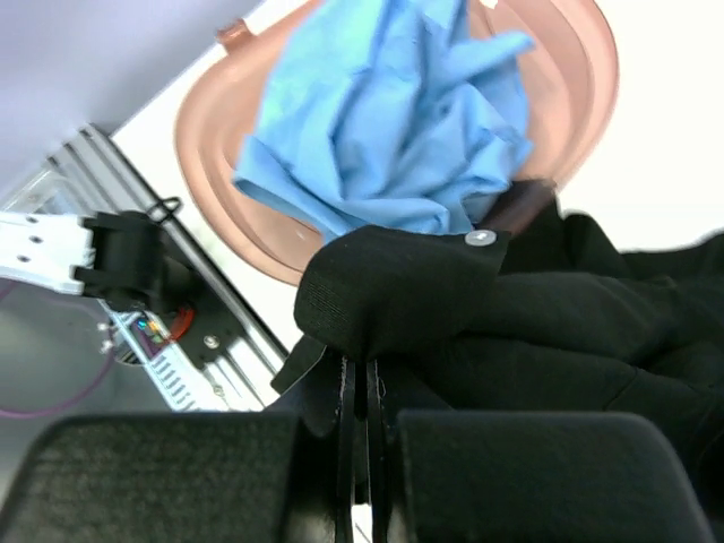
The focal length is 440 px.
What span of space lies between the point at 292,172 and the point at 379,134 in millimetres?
78

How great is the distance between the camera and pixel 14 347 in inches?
21.77

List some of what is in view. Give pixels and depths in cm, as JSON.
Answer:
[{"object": "black shirt", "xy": [407, 294], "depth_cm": 12.3}, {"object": "container", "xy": [216, 170], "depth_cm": 47.3}]

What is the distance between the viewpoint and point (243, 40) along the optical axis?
481 millimetres

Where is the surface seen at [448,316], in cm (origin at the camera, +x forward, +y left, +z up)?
(13.4, -2.5, -1.2)

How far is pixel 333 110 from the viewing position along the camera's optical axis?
34.3 cm

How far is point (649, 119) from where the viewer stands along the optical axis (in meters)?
0.488

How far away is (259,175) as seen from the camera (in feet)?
1.183

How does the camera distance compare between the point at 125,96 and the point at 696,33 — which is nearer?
the point at 696,33

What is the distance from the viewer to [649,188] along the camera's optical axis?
466 millimetres

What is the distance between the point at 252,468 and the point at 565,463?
0.89 inches

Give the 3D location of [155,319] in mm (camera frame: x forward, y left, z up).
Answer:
(527, 252, -52)

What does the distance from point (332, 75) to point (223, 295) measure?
27.9cm

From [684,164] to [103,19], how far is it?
0.708 metres

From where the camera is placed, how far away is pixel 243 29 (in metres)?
0.477

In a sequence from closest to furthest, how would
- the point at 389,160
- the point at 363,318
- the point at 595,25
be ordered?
1. the point at 363,318
2. the point at 389,160
3. the point at 595,25

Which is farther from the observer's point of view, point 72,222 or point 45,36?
point 45,36

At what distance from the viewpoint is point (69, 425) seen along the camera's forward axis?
0.034 m
